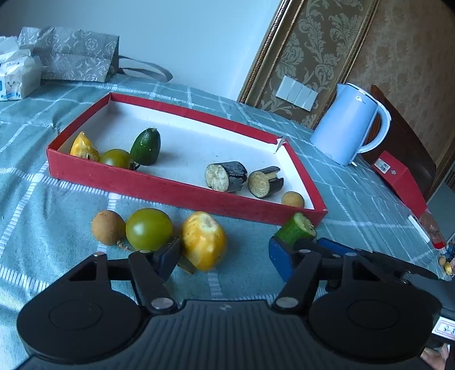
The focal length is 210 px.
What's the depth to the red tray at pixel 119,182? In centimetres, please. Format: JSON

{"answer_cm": 17.3}

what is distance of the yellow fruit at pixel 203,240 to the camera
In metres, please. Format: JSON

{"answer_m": 0.136}

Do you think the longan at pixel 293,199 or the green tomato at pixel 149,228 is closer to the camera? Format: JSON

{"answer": "green tomato"}

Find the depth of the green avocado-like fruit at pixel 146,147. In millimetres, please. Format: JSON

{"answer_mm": 211}

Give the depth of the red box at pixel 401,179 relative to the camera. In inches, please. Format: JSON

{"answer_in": 22.6}

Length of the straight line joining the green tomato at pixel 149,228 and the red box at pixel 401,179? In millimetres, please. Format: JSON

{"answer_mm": 819}

